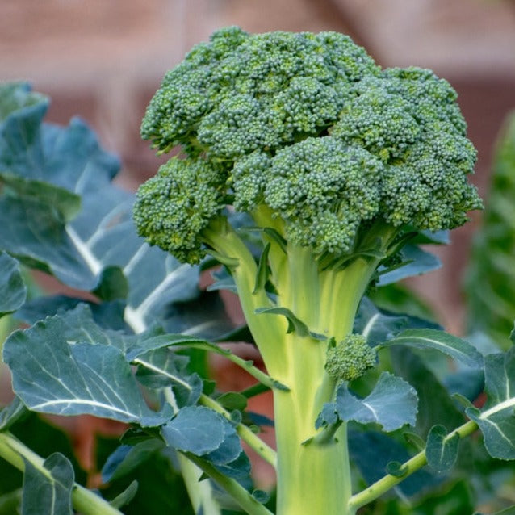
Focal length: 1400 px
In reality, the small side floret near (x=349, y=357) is 2.0 centimetres wide.
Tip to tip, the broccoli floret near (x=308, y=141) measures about 14.0 centimetres.
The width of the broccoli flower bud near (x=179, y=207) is 4.1 centimetres.
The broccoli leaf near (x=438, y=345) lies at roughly 57.1 centimetres from the camera.
